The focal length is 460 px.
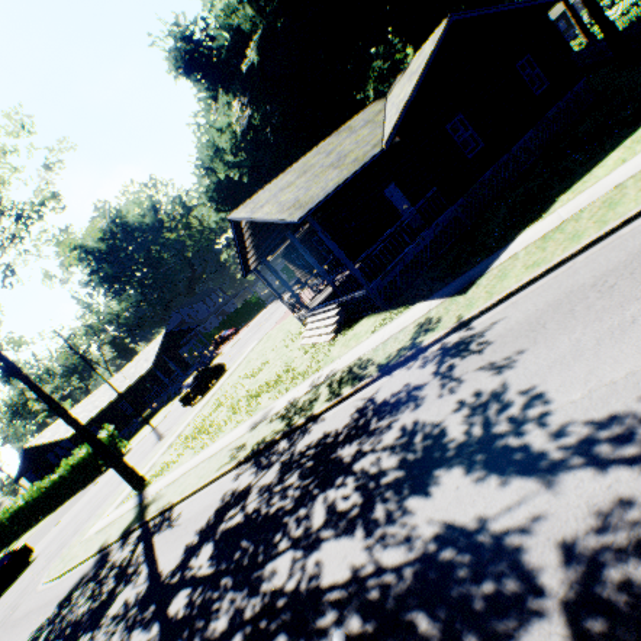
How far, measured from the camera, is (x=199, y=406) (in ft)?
103

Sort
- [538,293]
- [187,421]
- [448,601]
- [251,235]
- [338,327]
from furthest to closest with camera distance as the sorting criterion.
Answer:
[187,421], [251,235], [338,327], [538,293], [448,601]

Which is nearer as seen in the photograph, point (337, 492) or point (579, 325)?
point (579, 325)

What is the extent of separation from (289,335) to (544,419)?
77.9ft

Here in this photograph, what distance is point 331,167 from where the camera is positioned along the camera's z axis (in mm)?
17821

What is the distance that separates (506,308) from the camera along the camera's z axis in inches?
378

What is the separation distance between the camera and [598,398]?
18.4ft

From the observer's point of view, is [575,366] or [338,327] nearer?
[575,366]

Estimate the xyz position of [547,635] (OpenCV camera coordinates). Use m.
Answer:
(1.92, 2.65, 3.88)

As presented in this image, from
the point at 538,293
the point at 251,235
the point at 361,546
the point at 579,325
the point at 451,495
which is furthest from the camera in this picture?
the point at 251,235

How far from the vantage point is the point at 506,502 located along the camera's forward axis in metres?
5.35

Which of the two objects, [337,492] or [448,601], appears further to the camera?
[337,492]

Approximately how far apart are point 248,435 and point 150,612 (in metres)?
6.28

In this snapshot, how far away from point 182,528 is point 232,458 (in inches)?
96.3

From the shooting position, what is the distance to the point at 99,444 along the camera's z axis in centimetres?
2274

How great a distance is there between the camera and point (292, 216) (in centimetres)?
1566

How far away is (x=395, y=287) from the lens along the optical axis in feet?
61.3

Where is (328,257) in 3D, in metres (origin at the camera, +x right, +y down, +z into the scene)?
(0.59, -4.10, 29.85)

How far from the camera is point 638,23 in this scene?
21.2 meters

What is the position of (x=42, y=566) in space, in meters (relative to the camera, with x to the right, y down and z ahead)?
(-14.29, 12.68, 24.96)

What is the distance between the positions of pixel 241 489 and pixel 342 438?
3811mm

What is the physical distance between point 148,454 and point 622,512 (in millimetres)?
30875

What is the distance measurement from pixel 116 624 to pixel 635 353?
12.1 m
